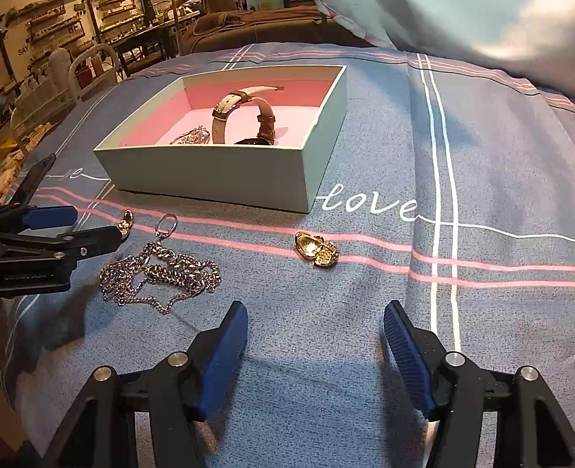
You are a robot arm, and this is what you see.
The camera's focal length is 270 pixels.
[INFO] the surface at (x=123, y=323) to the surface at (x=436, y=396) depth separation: 9 centimetres
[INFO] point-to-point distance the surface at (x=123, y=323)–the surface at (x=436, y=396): 17 centimetres
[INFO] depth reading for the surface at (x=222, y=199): 19 centimetres
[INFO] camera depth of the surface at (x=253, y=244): 17 centimetres
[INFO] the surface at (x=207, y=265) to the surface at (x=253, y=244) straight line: 3 centimetres
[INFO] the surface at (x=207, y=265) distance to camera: 17 centimetres
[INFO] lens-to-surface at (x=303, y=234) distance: 16 centimetres
